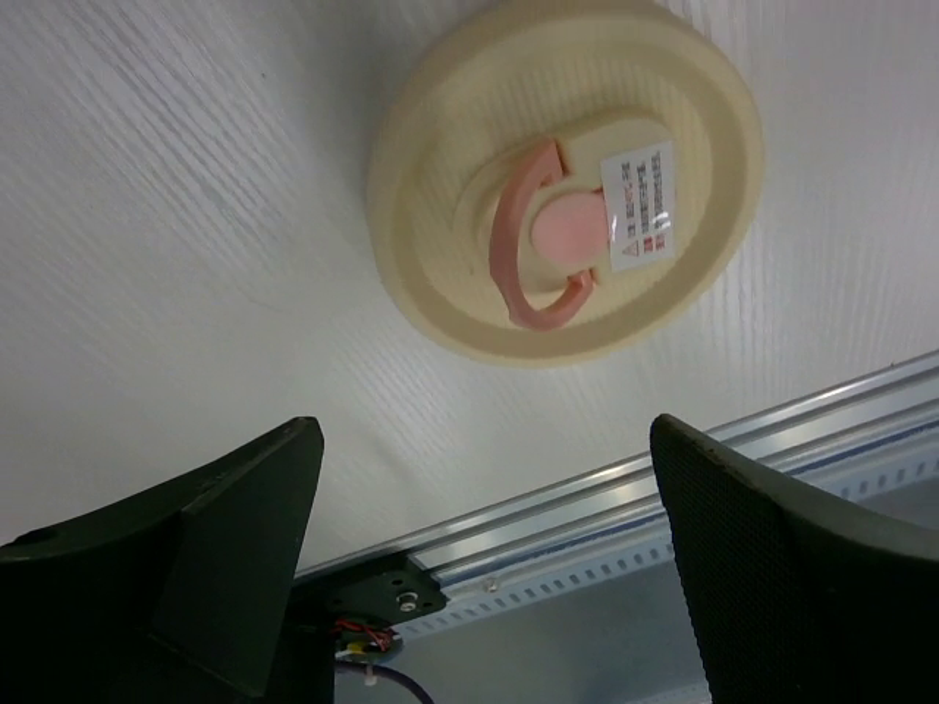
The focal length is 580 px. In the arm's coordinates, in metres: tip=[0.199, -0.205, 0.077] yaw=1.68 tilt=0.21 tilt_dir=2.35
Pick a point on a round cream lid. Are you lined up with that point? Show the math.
Round cream lid: at (565, 176)
Where the gripper would land: (455, 304)
Offset right in the picture ≈ 0.030 m
Offset up in the picture ≈ 0.045 m
Picture right, in the arm's axes = (cos(yaw), sin(yaw)) = (cos(1.68), sin(1.68)) = (-0.109, 0.994)
Picture up, in the arm's axes = (-sin(yaw), cos(yaw)) = (-0.994, -0.109)
Move = offset right * picture right + offset up * picture up = 0.030 * (-0.109, 0.994) + 0.045 * (-0.994, -0.109) = (-0.048, 0.025) m
Target = tip + move = (0.199, -0.205) + (-0.048, 0.025) = (0.151, -0.180) m
Distance to move = sqrt((-0.048)^2 + 0.025^2) = 0.054 m
Lined up (within 0.02 m)? 0.054 >= 0.02, so no
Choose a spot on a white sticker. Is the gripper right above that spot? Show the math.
White sticker: at (637, 176)
Where the gripper would land: (455, 304)
Offset right in the picture ≈ 0.051 m
Offset up in the picture ≈ 0.044 m
Picture right, in the arm's axes = (cos(yaw), sin(yaw)) = (cos(1.68), sin(1.68)) = (-0.109, 0.994)
Picture up, in the arm's axes = (-sin(yaw), cos(yaw)) = (-0.994, -0.109)
Move = offset right * picture right + offset up * picture up = 0.051 * (-0.109, 0.994) + 0.044 * (-0.994, -0.109) = (-0.049, 0.046) m
Target = tip + move = (0.199, -0.205) + (-0.049, 0.046) = (0.150, -0.159) m
Distance to move = sqrt((-0.049)^2 + 0.046^2) = 0.067 m
Lined up (within 0.02 m)? 0.067 >= 0.02, so no
